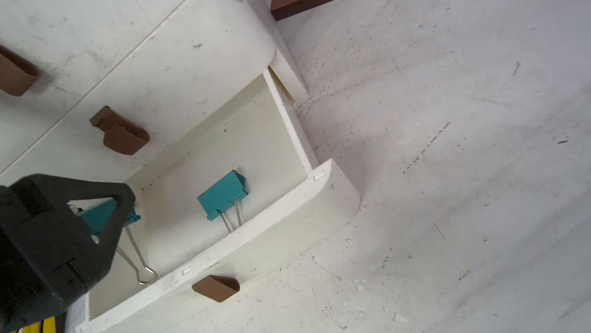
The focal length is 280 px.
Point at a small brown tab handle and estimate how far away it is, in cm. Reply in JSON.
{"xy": [125, 136], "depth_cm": 23.4}
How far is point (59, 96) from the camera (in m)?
0.203
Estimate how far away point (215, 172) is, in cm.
34.2
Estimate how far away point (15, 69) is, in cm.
16.7
